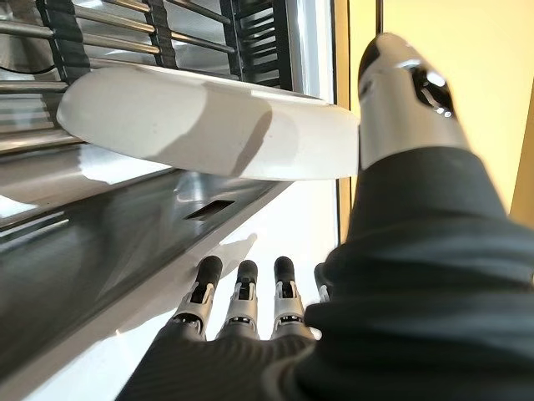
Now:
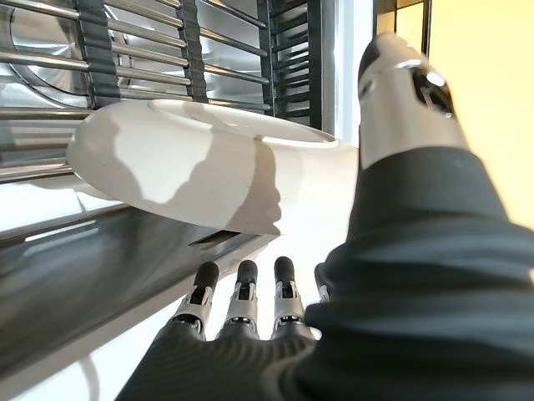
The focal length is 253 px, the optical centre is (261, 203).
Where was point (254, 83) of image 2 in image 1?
[220, 52]
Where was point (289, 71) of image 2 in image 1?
[255, 39]
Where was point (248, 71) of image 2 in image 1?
[212, 39]
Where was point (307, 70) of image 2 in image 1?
[273, 38]
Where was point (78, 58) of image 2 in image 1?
[38, 23]
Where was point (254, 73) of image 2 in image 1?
[219, 41]
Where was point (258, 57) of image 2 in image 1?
[221, 24]
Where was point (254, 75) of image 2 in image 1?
[220, 44]
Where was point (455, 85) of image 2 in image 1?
hidden
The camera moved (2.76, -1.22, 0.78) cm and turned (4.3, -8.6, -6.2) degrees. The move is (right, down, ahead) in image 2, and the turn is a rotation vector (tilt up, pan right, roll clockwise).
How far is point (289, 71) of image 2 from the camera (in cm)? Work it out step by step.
Match in image 1: (255, 39)
Lens distortion: small
With the camera's turn undone = (255, 39) rotated by (-4.3, 8.6, 6.2) degrees = (309, 65)
Disparity in x = 309 - 289 = 20 px
Pixels from centre = 309 - 261 = 48 px
Depth = (focal length * move right - pixels from centre * move ahead) / disparity = (253 * 2.76 - 48 * 0.78) / 20 = (698.28 - 37.44) / 20 = 660.84 / 20 = 33.0 cm
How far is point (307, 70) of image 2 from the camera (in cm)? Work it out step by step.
Match in image 1: (273, 38)
Lens distortion: small
With the camera's turn undone = (273, 38) rotated by (-4.3, 8.6, 6.2) degrees = (327, 65)
Disparity in x = 327 - 307 = 20 px
Pixels from centre = 327 - 261 = 66 px
Depth = (focal length * move right - pixels from centre * move ahead) / disparity = (253 * 2.76 - 66 * 0.78) / 20 = (698.28 - 51.48) / 20 = 646.8 / 20 = 32.3 cm
